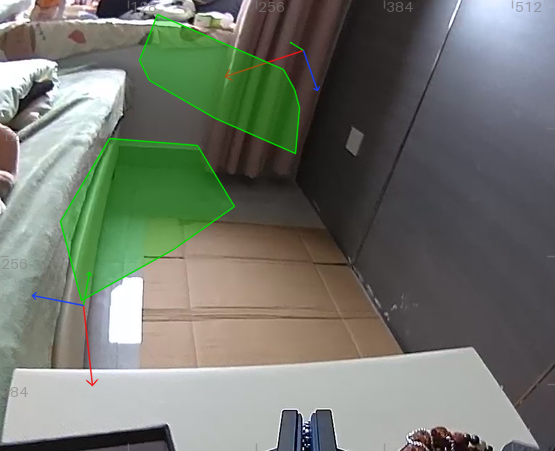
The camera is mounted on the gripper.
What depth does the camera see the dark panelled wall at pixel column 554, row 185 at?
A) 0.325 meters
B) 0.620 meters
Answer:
B)
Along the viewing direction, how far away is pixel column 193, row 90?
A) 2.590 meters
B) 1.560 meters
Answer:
B)
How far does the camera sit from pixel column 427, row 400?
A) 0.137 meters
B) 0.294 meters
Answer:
B)
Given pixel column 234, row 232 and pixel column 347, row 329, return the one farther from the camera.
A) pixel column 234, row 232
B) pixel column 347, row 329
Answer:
A)
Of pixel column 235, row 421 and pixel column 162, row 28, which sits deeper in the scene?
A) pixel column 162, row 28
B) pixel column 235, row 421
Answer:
A)
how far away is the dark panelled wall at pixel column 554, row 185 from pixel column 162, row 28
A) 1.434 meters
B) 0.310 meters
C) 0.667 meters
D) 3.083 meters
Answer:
A)
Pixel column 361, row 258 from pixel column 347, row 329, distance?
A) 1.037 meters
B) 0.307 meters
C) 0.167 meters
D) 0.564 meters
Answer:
B)
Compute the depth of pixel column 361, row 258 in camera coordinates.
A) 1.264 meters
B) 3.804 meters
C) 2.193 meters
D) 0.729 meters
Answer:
A)
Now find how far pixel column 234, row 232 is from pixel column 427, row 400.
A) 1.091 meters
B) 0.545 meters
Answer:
A)
